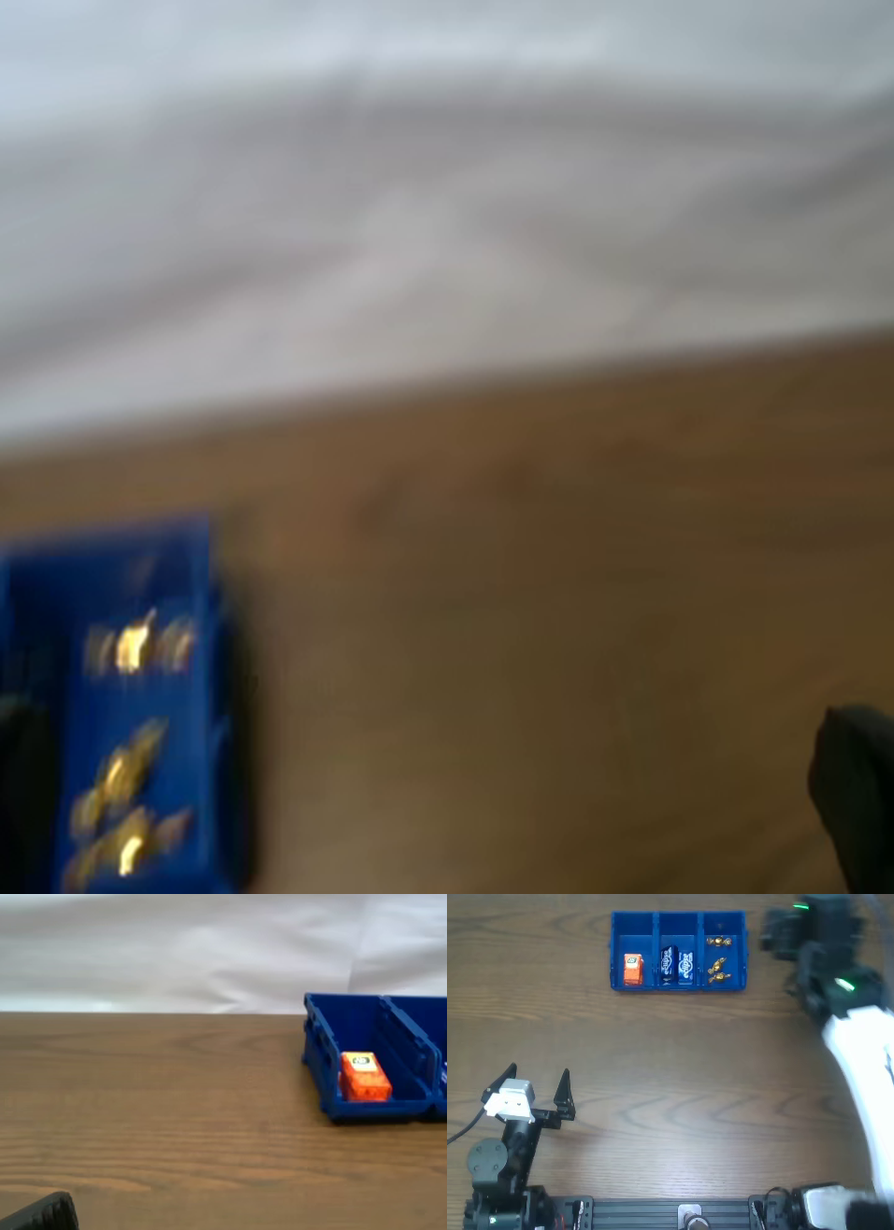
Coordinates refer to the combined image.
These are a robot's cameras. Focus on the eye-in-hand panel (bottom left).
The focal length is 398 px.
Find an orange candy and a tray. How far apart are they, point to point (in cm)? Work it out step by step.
Orange candy: pixel (365, 1076), depth ~ 39.8 cm
Tray: pixel (378, 1109), depth ~ 38.5 cm
Difference in the image plane ~ 3.3 cm
Depth difference = 39.8 - 38.5 = 1.3 cm
Total distance = sqrt(difference in the image plane**2 + depth difference**2) = sqrt(3.3**2 + 1.3**2) = 3.5 cm
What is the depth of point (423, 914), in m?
0.56
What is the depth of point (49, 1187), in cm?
31.5
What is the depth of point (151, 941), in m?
0.56
